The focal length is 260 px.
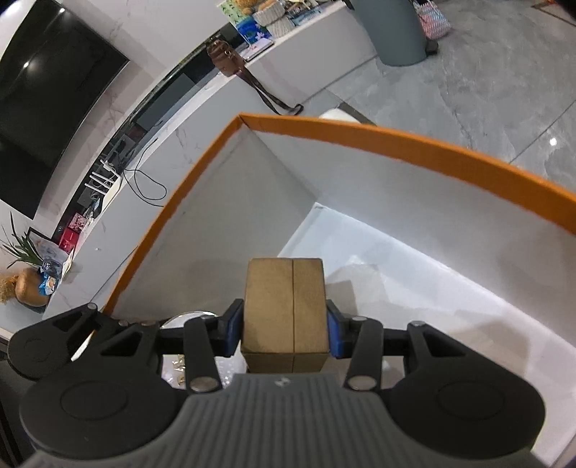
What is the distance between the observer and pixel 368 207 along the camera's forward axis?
0.18m

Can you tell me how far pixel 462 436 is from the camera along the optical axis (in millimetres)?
34

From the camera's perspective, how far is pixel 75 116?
91.9 cm

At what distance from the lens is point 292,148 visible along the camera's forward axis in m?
0.17

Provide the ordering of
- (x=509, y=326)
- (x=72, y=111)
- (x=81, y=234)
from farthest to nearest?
(x=81, y=234) → (x=72, y=111) → (x=509, y=326)

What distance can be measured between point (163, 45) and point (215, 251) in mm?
1302

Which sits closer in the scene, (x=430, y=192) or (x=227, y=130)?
(x=430, y=192)

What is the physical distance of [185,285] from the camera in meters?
0.20

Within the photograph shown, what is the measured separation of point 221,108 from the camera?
1.04m

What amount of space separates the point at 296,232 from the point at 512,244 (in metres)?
0.19

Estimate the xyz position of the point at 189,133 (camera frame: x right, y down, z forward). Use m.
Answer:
(-0.421, -0.490, 1.083)

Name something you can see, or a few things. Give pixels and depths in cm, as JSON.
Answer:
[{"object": "orange-rimmed box", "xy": [378, 142], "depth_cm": 10.3}, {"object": "small brown carton", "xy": [287, 309], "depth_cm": 12.3}]

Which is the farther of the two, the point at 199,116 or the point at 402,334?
the point at 199,116

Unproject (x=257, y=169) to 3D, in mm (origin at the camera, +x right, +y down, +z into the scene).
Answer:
(-19, -55, 195)

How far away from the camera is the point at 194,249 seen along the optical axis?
192mm

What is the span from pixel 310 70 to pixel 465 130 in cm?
71.9

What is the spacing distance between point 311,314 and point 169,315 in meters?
0.14

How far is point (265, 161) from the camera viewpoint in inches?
7.73
